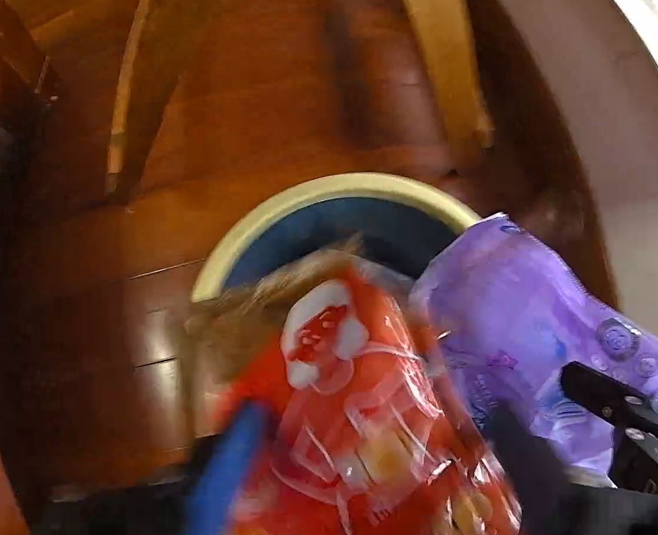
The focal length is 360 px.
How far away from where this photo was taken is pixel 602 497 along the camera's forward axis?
5.1cm

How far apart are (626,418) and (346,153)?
490 millimetres

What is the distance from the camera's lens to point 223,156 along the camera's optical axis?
497 millimetres

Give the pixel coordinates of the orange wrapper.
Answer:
[367,441]

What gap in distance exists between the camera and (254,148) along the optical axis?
504 millimetres

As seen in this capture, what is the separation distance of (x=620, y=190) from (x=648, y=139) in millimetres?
101

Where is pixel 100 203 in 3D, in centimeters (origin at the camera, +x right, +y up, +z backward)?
(-34.4, 10.4, -46.4)

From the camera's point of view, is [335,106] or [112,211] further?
[335,106]

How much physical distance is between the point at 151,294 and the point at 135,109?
0.861 ft

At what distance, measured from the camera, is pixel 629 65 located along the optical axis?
1.008 ft

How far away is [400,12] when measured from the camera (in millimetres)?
601

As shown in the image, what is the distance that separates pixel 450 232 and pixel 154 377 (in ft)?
1.334

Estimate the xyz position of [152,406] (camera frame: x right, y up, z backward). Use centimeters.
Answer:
(-24.5, -17.8, -42.7)

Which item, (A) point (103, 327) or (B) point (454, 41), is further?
(A) point (103, 327)

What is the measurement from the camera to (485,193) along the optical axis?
1.766 feet

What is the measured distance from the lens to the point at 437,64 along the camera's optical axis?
245mm

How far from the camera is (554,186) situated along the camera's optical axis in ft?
1.782

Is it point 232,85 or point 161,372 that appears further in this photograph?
point 232,85
